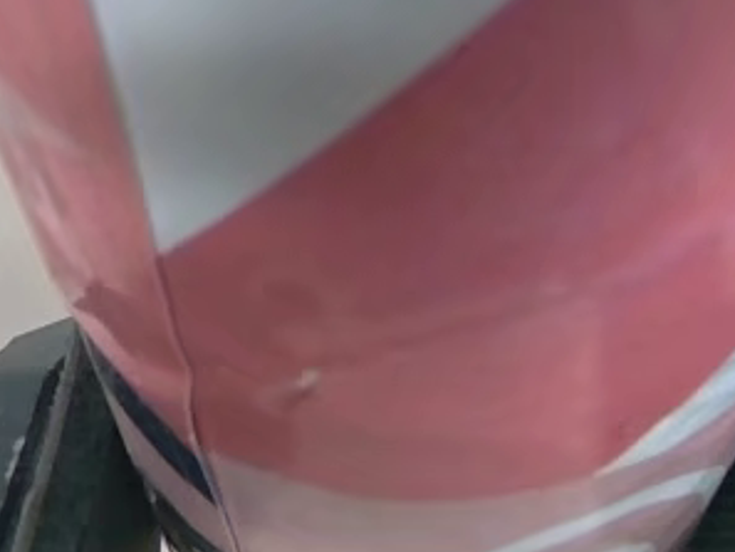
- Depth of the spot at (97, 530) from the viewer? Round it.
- roughly 7cm
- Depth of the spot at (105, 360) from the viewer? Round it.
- roughly 6cm
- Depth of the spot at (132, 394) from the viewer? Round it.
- roughly 6cm
